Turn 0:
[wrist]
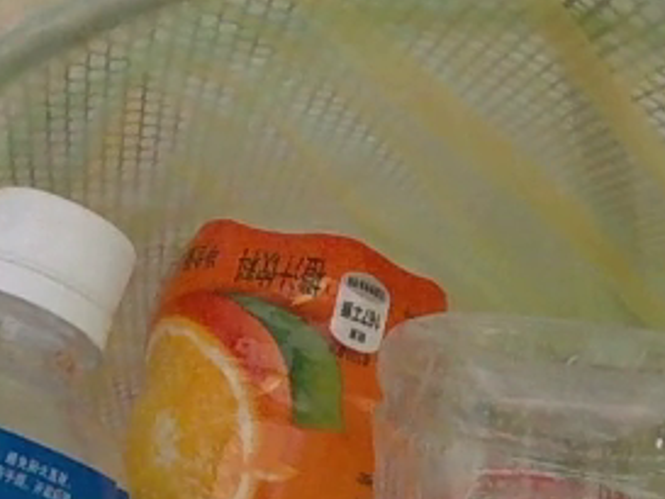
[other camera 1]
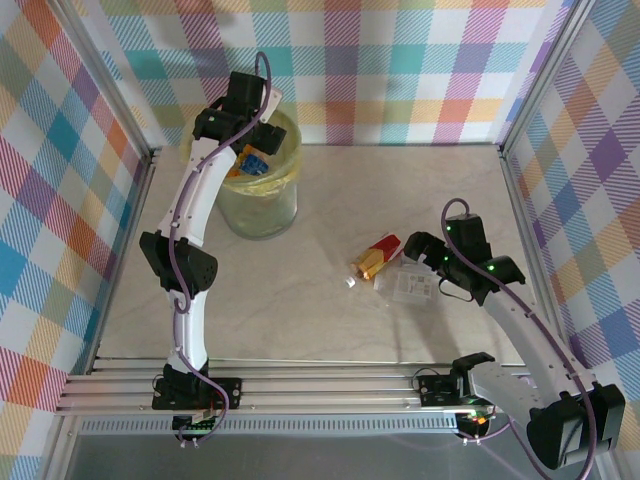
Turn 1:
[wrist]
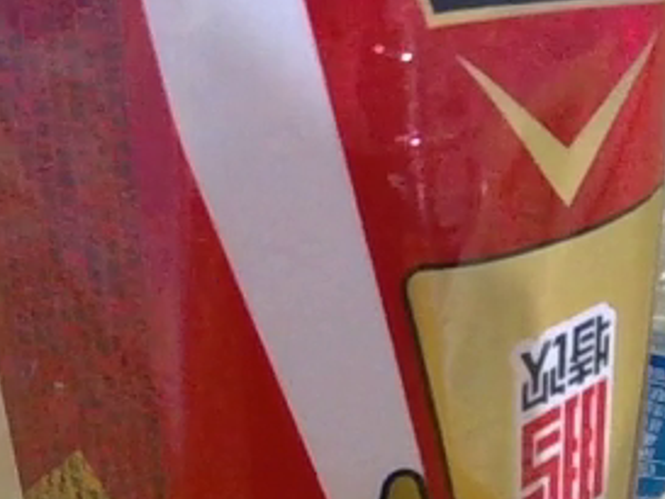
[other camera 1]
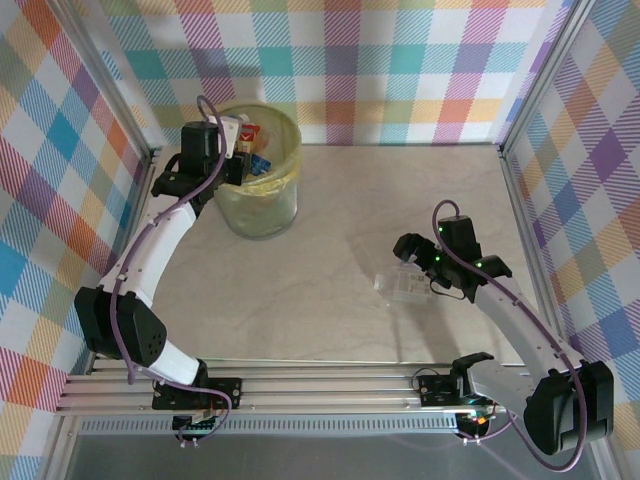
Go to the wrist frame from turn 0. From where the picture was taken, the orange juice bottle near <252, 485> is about 17.0 cm away.
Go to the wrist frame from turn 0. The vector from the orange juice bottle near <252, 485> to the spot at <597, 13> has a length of 9.8 cm.
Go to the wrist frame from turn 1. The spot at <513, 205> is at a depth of 8.1 cm.
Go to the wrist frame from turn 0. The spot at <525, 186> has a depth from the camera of 19.1 cm.
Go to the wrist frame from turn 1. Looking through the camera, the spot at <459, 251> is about 7.9 cm away.
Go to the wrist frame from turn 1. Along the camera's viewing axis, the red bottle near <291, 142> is 7.5 cm out.
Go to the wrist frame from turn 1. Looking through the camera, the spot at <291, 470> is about 8.2 cm away.
